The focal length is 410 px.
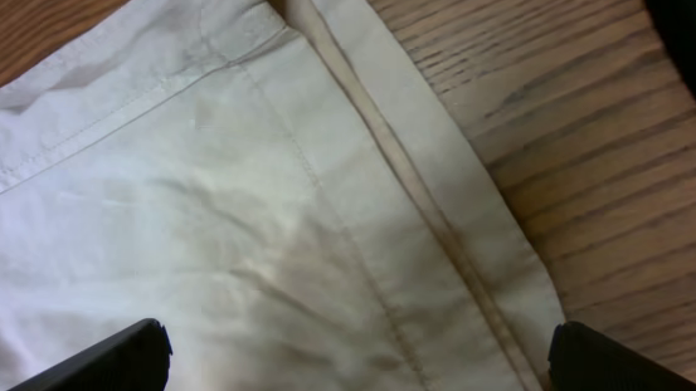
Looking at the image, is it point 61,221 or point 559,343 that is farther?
point 61,221

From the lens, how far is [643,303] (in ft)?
0.46

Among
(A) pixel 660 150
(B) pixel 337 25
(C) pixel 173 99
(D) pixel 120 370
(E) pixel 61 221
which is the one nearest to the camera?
(D) pixel 120 370

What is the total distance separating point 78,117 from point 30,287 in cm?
9.1

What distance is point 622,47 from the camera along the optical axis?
5.35 inches

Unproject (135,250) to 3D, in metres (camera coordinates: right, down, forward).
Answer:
(-0.099, 0.026, 0.192)

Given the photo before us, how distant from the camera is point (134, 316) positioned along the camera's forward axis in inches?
7.70

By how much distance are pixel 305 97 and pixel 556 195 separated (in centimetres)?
10.3

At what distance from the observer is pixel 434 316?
0.16 m

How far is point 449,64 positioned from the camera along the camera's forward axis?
5.94 inches

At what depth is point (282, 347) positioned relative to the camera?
0.18 meters

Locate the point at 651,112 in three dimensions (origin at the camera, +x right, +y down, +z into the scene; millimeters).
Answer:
(104, -28, 135)

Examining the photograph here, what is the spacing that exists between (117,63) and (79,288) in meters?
0.11

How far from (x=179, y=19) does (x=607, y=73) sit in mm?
171

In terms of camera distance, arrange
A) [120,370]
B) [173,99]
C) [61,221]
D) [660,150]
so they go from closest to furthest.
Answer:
[120,370] → [660,150] → [173,99] → [61,221]

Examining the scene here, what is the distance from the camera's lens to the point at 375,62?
158 millimetres

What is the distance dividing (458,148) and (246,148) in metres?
0.09

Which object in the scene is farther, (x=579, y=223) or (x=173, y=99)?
(x=173, y=99)

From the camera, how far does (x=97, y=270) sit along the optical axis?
19.9cm

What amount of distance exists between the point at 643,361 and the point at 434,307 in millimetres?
93

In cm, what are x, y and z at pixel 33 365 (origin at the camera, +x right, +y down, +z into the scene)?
(-16.2, 8.8, 21.4)

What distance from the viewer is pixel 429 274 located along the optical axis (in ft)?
0.52
